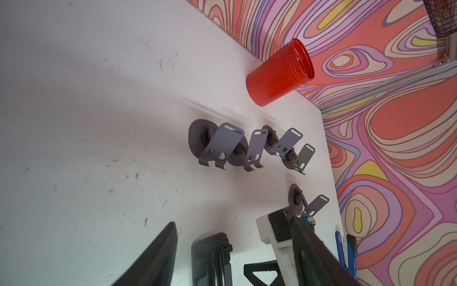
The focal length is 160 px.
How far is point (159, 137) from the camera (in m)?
0.276
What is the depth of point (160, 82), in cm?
30.1
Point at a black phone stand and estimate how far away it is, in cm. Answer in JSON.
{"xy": [211, 260], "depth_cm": 25.9}
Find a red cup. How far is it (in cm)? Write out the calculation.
Pixel: (279, 74)
Edges: (267, 59), (292, 90)
Size in the image = sqrt((292 - 267)^2 + (90 - 59)^2) = 40 px
Physical size: about 10.1 cm
Depth = focal length * physical size / size in the image = 160 * 10.1 / 40 = 40.4 cm
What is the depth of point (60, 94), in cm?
20.7
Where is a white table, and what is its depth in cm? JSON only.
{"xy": [74, 123], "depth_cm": 20.9}
